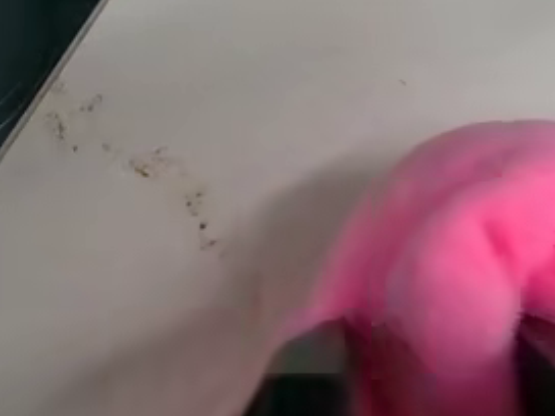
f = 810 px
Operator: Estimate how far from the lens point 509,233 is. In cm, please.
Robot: 9.2
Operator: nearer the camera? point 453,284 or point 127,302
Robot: point 453,284
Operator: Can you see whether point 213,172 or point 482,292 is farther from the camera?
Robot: point 213,172
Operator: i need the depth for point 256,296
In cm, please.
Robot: 13.7
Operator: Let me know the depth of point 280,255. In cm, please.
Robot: 14.3
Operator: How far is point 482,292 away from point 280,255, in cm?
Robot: 5.9
